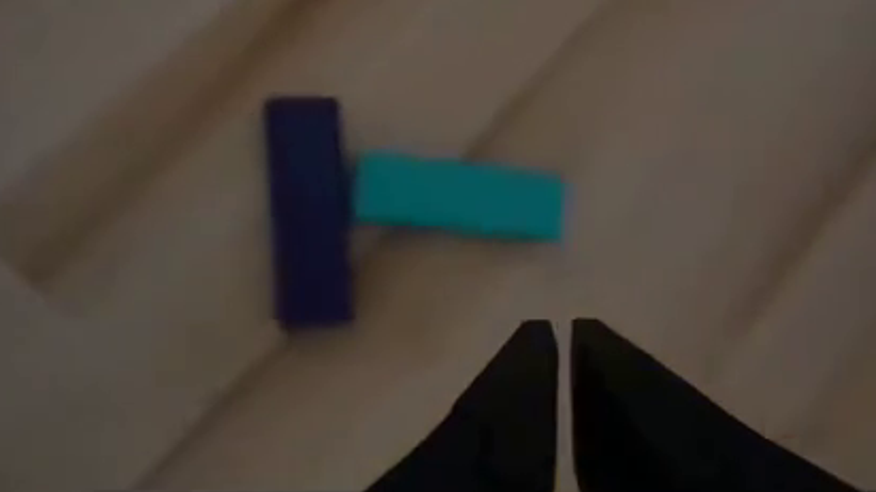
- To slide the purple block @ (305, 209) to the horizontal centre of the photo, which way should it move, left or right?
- right
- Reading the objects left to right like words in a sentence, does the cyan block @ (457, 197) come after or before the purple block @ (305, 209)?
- after
